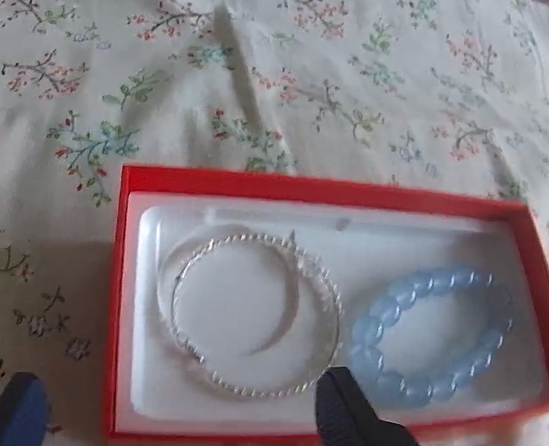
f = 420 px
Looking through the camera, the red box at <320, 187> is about 185 millimeters away.
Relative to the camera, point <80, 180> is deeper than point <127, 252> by 54 millimeters.
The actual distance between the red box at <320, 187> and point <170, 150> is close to 84 millimeters.
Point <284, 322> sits 171 millimeters from the camera.
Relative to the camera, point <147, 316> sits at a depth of 156 millimeters.
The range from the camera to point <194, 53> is 289 millimeters.
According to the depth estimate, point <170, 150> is 232 millimeters from the camera.
